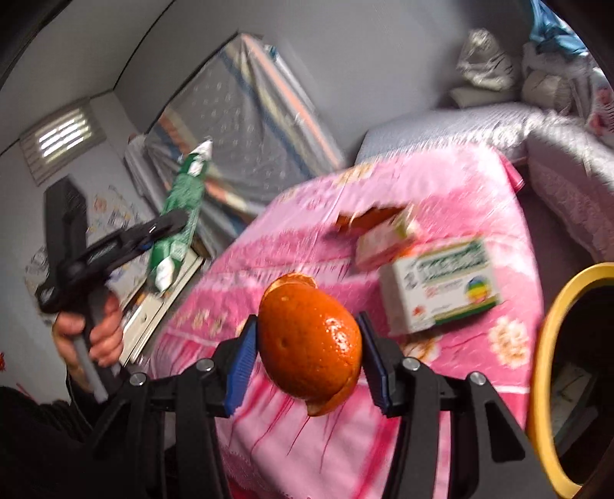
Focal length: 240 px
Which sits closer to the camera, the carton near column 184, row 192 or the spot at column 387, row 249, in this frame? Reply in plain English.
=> That's the carton near column 184, row 192.
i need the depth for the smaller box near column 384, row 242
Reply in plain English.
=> Close to 29.8 cm.
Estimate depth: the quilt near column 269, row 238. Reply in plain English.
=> About 59.4 cm.
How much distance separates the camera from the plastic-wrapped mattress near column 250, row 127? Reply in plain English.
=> That's 150.2 cm.
